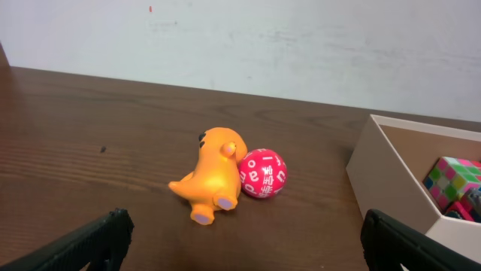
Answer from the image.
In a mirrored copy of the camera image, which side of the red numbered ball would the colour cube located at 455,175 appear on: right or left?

left

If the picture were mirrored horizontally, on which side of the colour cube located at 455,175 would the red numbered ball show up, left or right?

right

